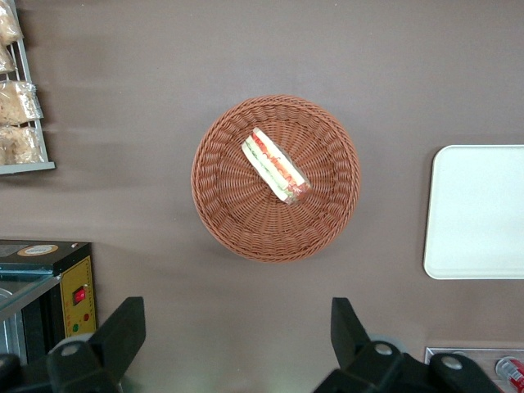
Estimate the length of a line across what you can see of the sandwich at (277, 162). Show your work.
True size ~ 5.2 cm
Edges: (261, 176), (286, 155)
Size in the image = sqrt((286 - 261)**2 + (176 - 155)**2) = 33 px
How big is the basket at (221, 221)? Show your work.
True size ~ 29.2 cm
Edges: (191, 178), (359, 178)
Size in the image = 359 - 191 = 168 px
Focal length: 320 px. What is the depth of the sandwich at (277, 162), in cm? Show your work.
Depth = focal length * true size / size in the image = 320 * 5.2 / 33 = 50.4 cm
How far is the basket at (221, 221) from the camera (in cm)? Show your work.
Depth = focal length * true size / size in the image = 320 * 29.2 / 168 = 55.6 cm
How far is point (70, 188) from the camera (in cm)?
61.5
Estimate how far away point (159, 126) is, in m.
0.592
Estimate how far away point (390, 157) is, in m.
0.599
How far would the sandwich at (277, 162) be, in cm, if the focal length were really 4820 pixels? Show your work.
Depth = focal length * true size / size in the image = 4820 * 5.2 / 33 = 759.5 cm
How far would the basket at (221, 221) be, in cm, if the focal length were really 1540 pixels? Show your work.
Depth = focal length * true size / size in the image = 1540 * 29.2 / 168 = 267.7 cm
